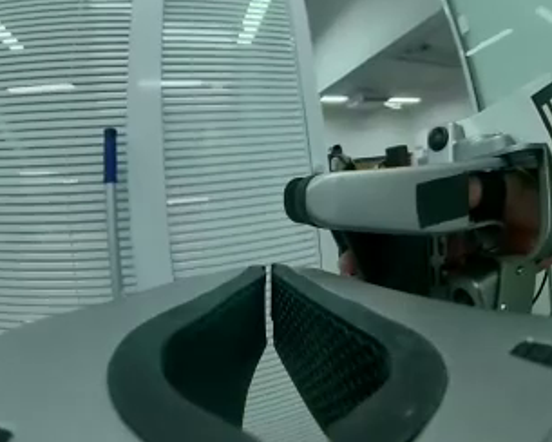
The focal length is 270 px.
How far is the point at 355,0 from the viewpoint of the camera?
223.8 centimetres

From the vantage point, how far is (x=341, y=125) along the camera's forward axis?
165.05 inches

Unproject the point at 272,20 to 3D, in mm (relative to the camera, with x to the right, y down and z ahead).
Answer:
(-4, -607, 686)

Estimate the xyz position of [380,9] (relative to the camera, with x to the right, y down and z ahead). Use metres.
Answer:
(1.070, -1.930, 2.002)

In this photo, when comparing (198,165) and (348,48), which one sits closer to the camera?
(198,165)

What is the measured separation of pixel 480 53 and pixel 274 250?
132.9 cm

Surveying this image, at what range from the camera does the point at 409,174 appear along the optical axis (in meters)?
0.122

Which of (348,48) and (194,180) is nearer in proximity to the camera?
(194,180)

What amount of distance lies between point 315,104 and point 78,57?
697 millimetres

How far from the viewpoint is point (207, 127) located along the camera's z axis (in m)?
0.668

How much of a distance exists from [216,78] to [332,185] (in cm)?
65.8

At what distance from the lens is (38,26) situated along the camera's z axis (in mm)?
468

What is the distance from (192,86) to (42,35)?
0.471 m

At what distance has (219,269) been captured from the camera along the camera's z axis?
28.55 inches

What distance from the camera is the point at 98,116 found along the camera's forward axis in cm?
57.1

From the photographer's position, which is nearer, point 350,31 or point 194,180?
point 194,180

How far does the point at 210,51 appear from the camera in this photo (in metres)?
0.641

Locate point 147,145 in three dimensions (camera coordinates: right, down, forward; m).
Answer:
(-0.321, -0.173, 0.619)

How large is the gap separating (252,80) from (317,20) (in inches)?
127.28

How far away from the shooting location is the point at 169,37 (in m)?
0.596

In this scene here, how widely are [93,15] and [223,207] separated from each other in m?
0.659
